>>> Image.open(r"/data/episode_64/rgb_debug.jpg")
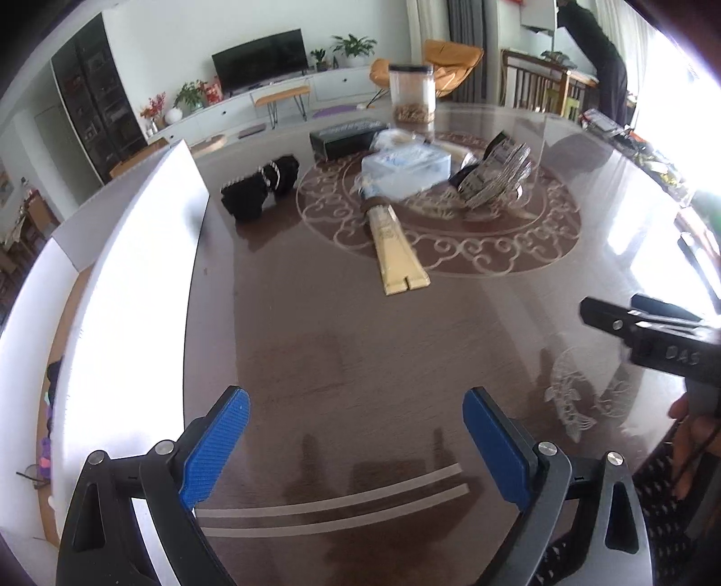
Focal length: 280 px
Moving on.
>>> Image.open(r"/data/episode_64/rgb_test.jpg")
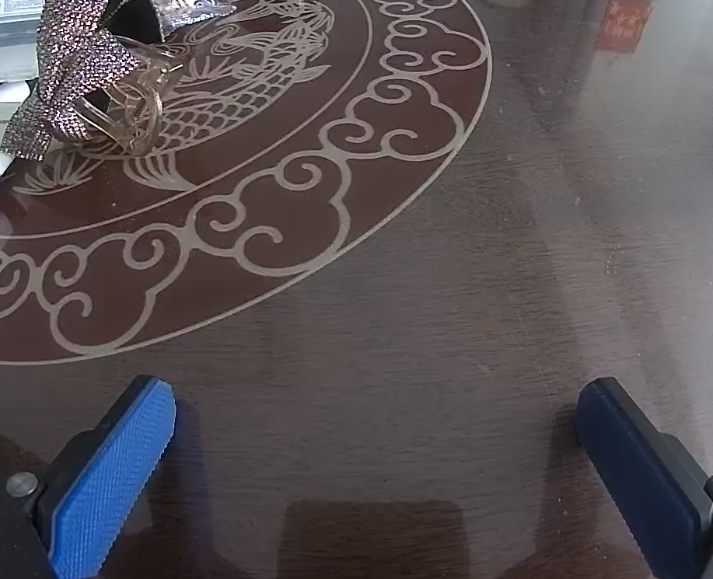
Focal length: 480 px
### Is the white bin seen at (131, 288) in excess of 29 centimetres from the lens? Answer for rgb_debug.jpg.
No.

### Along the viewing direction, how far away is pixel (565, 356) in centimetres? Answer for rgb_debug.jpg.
16

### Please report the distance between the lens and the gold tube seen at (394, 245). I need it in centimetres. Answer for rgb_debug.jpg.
22

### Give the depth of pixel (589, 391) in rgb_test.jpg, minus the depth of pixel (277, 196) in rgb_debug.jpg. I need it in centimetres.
-20

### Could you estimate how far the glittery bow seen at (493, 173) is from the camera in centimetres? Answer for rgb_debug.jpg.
22

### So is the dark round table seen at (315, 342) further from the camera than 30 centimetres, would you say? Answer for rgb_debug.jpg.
No.

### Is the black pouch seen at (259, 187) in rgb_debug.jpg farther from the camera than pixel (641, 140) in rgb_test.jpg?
Yes.

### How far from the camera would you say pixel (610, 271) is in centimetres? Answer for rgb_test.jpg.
13

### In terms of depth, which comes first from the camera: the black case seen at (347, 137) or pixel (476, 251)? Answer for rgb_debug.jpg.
pixel (476, 251)

